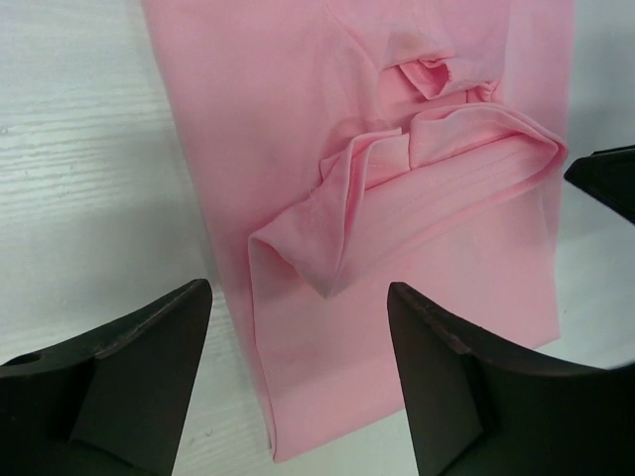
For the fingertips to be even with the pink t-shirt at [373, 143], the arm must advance 70 millimetres.
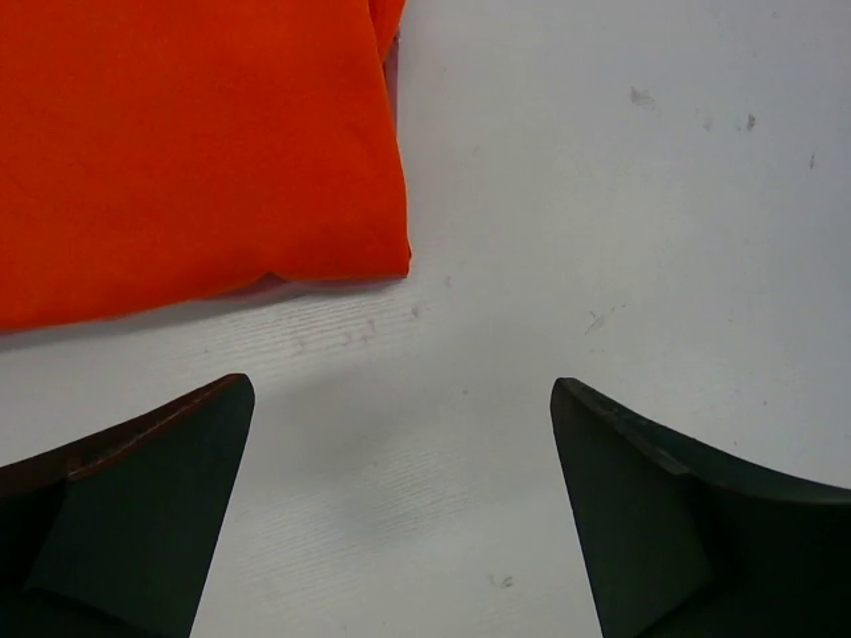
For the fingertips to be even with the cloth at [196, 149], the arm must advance 136 millimetres.
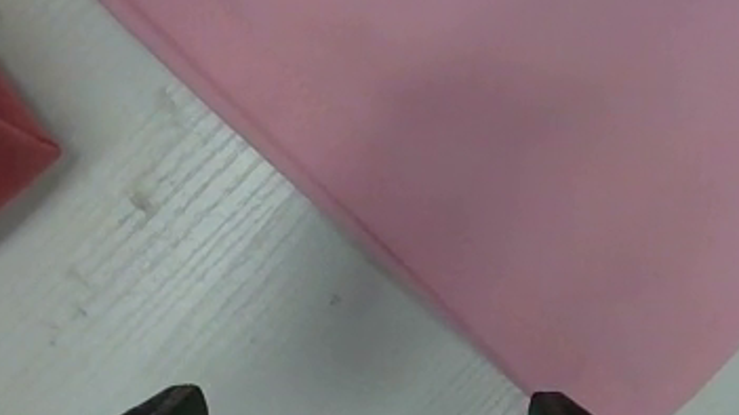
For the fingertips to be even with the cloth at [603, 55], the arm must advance 122 millimetres.
